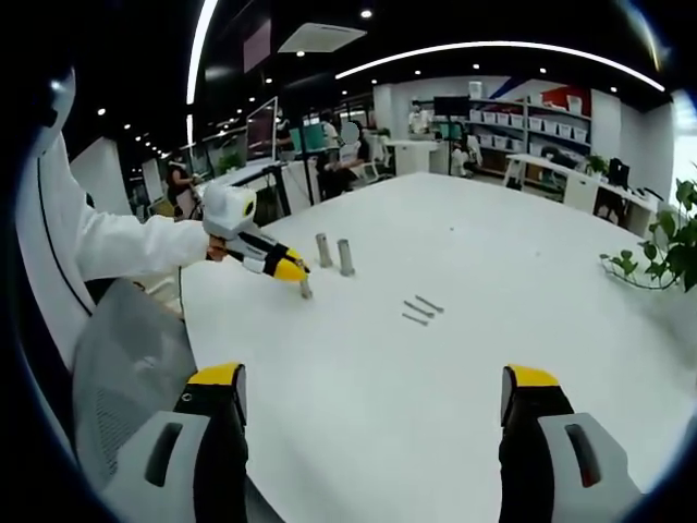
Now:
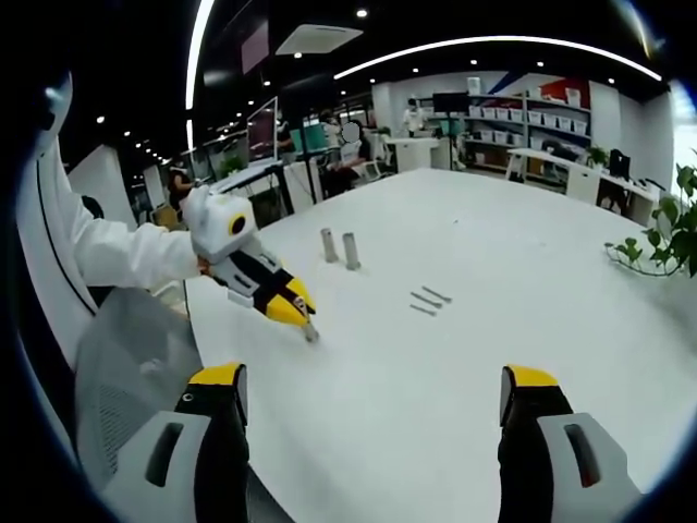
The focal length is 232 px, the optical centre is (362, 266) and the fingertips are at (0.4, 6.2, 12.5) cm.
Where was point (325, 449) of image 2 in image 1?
[318, 450]
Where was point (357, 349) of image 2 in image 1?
[350, 354]
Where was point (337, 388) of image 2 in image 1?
[330, 391]
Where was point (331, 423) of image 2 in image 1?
[325, 425]
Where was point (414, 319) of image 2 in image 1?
[407, 328]
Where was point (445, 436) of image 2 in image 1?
[436, 442]
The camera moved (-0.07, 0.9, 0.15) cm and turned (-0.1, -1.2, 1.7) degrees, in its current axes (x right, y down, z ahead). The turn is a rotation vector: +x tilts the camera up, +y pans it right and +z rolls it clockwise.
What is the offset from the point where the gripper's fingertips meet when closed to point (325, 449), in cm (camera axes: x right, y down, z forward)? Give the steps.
In image 1: (318, 450)
Lens distortion: too large to triangulate
Depth: about 16.5 cm
Right of the camera: about -3.5 cm
Down from the camera: about 17.1 cm
Offset = (right, down, depth) - fingertips = (-3.5, 17.1, 16.5) - (0.4, 6.2, 12.5) = (-3.9, 10.9, 4.0) cm
Between the fingers? no
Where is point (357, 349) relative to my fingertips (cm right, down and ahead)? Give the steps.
In image 1: (350, 354)
Lens distortion: small
Without the rotation = (350, 354) rotated by (0.1, 1.2, -1.7) degrees = (357, 354)
Disparity in y = 354 - 349 = 5 px, too small to triangulate
Depth: about 26.7 cm
Right of the camera: about -0.6 cm
Down from the camera: about 10.0 cm
Offset = (right, down, depth) - fingertips = (-0.6, 10.0, 26.7) - (0.4, 6.2, 12.5) = (-1.0, 3.8, 14.2) cm
Between the fingers? no
